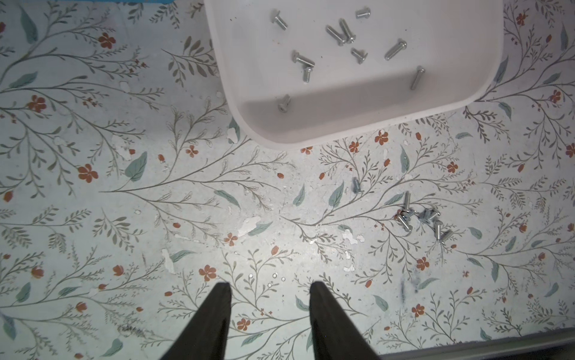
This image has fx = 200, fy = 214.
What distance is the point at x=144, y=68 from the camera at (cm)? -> roughly 20.8 cm
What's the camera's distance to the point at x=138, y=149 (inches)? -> roughly 8.5 in
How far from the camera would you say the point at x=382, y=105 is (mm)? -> roughly 236 mm
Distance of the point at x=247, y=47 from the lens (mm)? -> roughly 214 mm
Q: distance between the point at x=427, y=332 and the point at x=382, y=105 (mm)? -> roughly 302 mm
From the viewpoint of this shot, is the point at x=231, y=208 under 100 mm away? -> no
